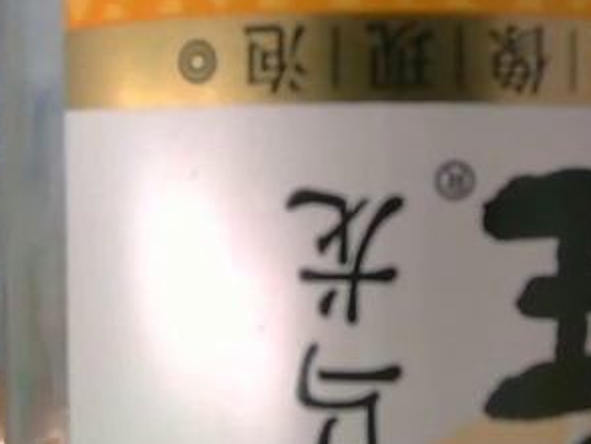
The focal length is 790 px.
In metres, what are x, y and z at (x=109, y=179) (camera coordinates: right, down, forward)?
(-0.013, -0.003, 0.057)

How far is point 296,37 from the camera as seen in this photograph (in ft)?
0.166

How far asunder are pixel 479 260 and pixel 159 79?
0.080 feet

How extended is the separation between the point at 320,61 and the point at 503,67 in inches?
0.47

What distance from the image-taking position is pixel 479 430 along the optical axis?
0.167 ft

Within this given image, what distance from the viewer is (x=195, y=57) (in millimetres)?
52

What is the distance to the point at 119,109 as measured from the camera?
0.056 meters

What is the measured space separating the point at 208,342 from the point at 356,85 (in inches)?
0.77

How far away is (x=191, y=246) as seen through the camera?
5.3 cm

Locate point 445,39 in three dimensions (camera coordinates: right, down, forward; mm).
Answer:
(10, -12, 50)

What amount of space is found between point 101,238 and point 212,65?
0.59 inches

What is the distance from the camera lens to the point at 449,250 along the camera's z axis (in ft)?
0.166

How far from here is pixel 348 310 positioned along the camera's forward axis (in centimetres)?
5.1

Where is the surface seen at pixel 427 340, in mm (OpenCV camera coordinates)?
(8, 8, 51)

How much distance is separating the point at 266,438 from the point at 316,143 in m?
0.019

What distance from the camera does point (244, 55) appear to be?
2.03 inches

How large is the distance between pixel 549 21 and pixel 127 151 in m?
0.030

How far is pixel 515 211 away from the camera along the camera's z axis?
0.051 m
